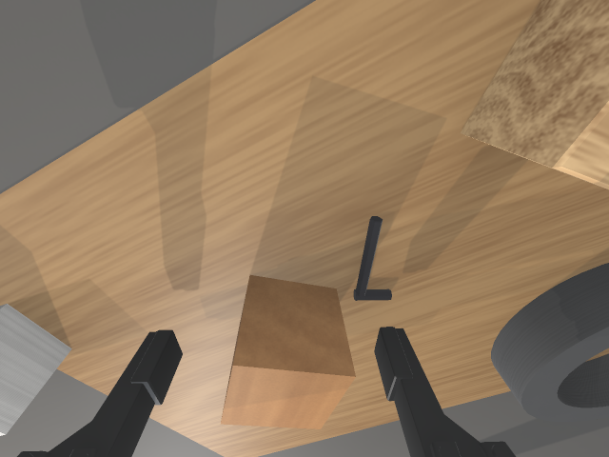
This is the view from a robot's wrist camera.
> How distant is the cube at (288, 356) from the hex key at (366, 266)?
0.047m
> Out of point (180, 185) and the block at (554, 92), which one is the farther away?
point (180, 185)
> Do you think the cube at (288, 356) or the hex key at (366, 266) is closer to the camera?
the cube
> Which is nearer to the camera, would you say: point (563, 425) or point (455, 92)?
point (455, 92)
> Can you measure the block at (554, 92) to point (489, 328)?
0.129m
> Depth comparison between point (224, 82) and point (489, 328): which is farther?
point (489, 328)
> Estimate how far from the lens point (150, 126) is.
0.078m
